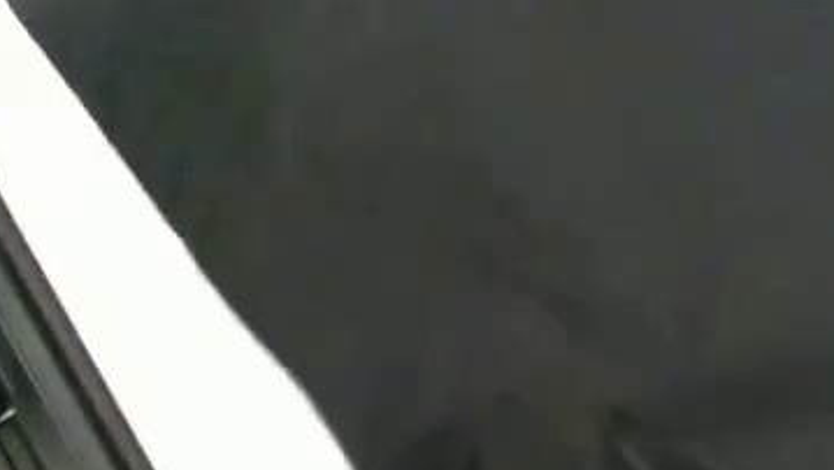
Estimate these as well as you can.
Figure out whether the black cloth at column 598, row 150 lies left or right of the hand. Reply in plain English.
The black cloth at column 598, row 150 is positioned to the gripper's right.
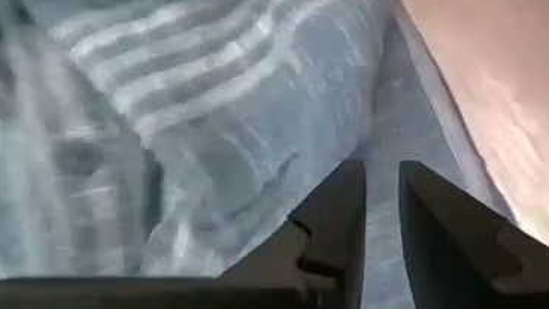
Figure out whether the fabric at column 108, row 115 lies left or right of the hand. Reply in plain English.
The fabric at column 108, row 115 is positioned to the gripper's left.
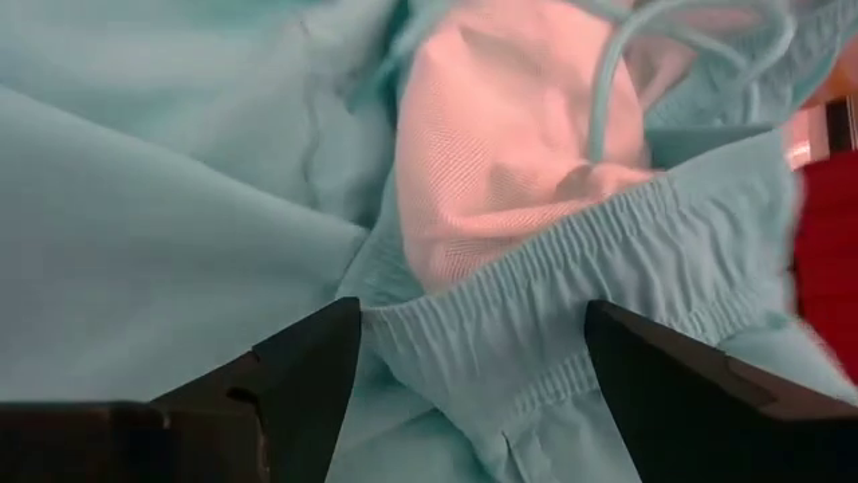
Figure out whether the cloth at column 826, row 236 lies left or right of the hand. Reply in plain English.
The cloth at column 826, row 236 is positioned to the gripper's right.
